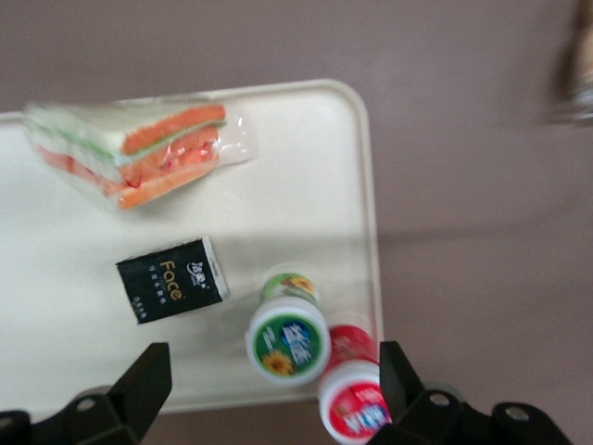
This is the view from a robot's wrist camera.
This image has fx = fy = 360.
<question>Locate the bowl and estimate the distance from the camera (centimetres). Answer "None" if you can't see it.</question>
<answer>None</answer>
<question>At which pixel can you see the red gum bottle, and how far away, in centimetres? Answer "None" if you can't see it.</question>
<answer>353,399, 23.8 cm</answer>
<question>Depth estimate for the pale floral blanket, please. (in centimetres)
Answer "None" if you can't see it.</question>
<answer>None</answer>
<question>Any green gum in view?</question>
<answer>yes</answer>
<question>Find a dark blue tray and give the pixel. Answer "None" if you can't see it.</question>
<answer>None</answer>
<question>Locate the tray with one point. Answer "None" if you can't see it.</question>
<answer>306,166</answer>
